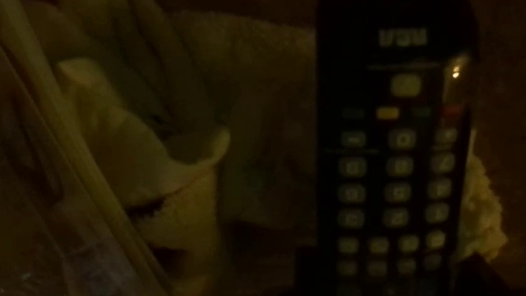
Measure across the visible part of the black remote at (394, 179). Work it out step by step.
True size ≈ 4.5 cm
Edges: (318, 177), (463, 181)
Size in pixels = √((463 − 318)² + (181 − 177)²) = 145 px
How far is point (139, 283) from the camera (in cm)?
16.5
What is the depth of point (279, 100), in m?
0.184
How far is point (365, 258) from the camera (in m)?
0.145
